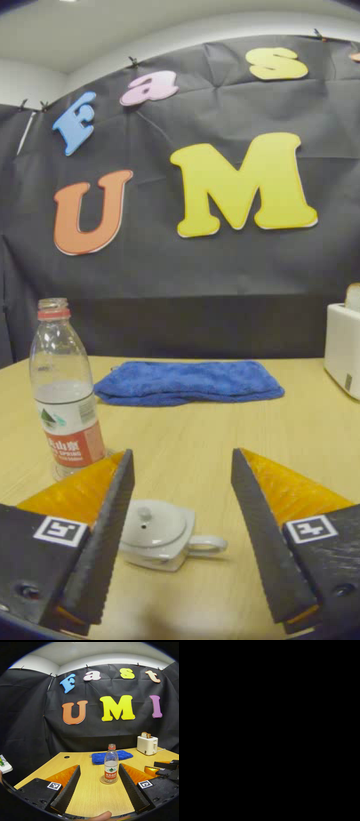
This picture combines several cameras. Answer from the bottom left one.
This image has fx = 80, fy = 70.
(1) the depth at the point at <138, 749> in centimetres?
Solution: Approximately 60.9cm
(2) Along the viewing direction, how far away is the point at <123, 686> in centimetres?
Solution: Approximately 67.1cm
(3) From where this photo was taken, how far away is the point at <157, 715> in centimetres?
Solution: Approximately 57.1cm
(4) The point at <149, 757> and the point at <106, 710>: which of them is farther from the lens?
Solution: The point at <106, 710>
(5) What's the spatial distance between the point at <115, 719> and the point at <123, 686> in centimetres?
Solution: Approximately 43.7cm
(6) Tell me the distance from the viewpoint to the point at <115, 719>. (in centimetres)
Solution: Approximately 70.9cm
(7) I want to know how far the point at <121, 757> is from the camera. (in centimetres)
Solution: Approximately 51.0cm
